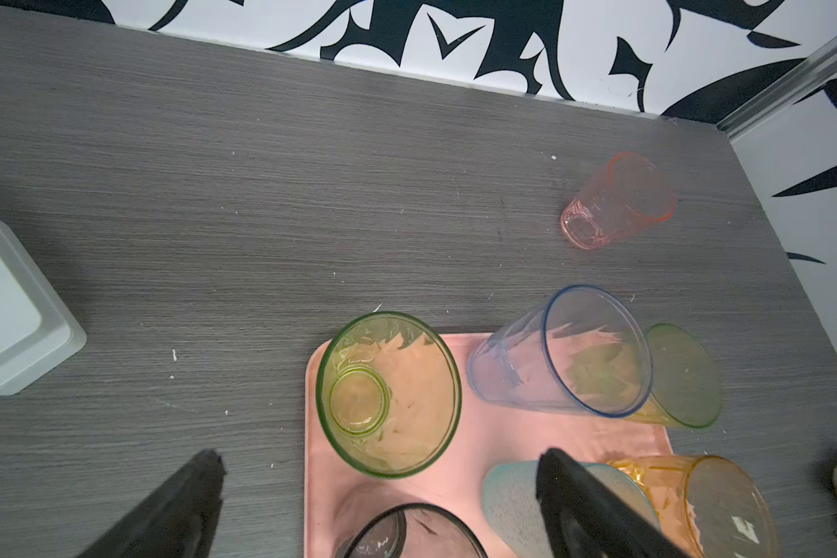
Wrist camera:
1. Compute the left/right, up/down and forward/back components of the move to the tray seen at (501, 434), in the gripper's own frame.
Right 0.126m, down 0.189m and forward 0.167m
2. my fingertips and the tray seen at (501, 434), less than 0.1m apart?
Nope
